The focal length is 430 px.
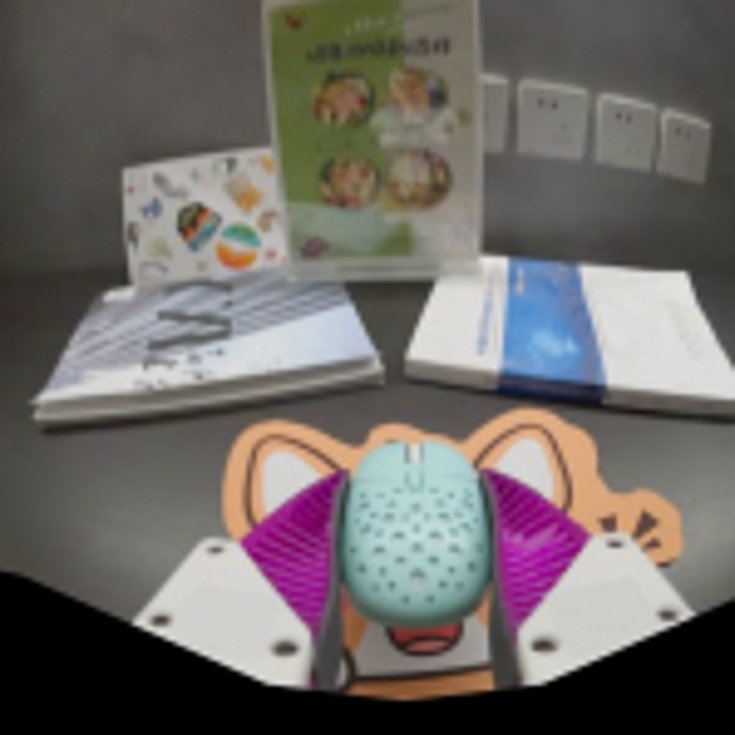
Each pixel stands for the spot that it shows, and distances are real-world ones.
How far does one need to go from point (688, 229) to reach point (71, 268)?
95.0 cm

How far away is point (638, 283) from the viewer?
15.98 inches

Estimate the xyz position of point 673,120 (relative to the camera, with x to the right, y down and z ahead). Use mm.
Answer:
(390, -305, 378)

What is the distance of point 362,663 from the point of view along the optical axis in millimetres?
165

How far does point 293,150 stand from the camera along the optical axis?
0.393 meters

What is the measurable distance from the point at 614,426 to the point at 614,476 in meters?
0.051

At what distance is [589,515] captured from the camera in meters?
0.222

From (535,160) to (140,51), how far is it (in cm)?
52.9

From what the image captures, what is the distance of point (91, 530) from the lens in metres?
0.215

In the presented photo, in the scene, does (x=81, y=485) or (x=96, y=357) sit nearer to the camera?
(x=81, y=485)

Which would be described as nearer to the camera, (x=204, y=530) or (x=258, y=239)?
(x=204, y=530)

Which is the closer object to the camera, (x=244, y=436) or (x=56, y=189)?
(x=244, y=436)

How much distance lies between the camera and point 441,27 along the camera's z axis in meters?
0.303

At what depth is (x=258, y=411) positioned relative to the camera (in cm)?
31.3

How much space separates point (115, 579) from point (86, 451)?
11.8 cm

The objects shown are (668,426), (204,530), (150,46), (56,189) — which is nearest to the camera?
(204,530)

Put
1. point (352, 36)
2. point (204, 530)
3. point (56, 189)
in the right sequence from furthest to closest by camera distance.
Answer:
point (56, 189), point (352, 36), point (204, 530)

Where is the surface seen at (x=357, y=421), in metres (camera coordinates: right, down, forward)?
(-0.007, 0.039, 0.305)

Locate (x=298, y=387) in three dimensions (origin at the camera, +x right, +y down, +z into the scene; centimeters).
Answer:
(-5.2, 1.5, 32.3)

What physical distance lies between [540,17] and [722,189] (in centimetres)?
36.2

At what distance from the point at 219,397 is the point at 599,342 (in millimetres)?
312

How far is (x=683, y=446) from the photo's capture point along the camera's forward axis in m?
0.254

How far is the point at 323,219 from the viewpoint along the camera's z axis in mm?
434
